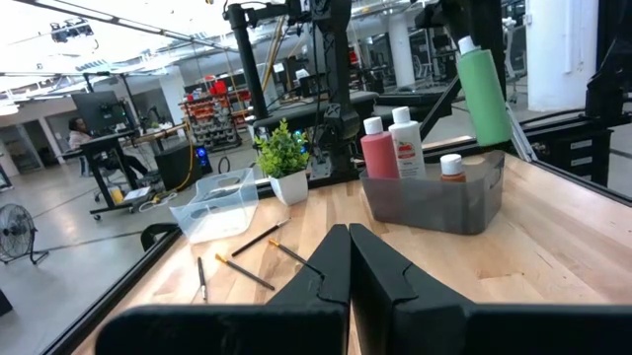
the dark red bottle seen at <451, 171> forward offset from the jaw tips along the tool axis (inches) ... 13
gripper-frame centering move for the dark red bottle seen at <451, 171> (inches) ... right 7, down 3
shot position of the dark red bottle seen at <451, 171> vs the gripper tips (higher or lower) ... higher
